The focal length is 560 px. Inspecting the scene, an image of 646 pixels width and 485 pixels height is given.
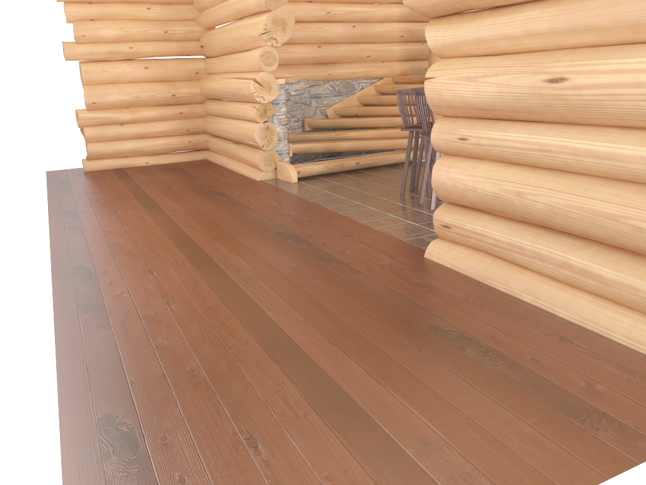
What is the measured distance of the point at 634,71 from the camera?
2929 millimetres

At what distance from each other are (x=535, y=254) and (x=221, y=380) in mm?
2240

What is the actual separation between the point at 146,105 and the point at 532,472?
10.1m

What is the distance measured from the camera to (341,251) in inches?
200

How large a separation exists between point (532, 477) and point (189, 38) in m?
10.3

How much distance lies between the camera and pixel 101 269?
4921 millimetres

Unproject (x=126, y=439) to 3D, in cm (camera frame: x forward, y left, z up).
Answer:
(255, 90, -90)

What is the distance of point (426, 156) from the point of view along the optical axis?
6.54 meters

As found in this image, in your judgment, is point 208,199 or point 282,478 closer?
point 282,478

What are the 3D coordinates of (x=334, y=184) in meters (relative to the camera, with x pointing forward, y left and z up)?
(8.21, -0.16, 0.86)

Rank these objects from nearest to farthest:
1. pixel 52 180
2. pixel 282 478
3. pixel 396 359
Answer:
pixel 282 478 < pixel 396 359 < pixel 52 180

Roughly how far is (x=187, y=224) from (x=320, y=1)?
5.51 metres

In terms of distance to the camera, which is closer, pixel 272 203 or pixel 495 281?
pixel 495 281

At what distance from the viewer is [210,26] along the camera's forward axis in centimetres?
1032

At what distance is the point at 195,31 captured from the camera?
34.9 ft

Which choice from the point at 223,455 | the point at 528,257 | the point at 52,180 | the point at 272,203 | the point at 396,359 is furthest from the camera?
the point at 52,180

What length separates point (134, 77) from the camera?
10.5m

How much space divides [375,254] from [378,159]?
4559 millimetres

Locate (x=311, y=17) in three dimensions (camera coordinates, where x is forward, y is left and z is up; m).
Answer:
(9.74, 0.19, 3.90)

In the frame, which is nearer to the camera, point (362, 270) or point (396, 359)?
point (396, 359)

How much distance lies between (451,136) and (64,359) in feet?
10.3

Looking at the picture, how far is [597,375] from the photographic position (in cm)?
289

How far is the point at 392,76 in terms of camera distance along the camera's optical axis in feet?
35.2
